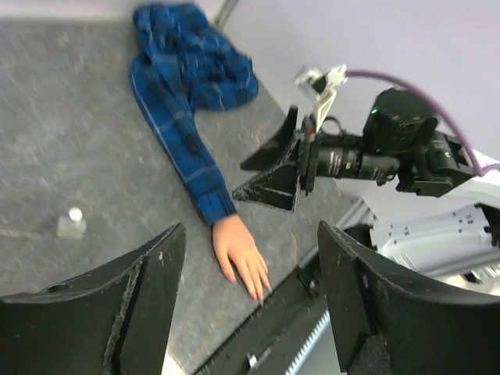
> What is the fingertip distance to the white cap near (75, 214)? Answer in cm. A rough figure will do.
roughly 36 centimeters
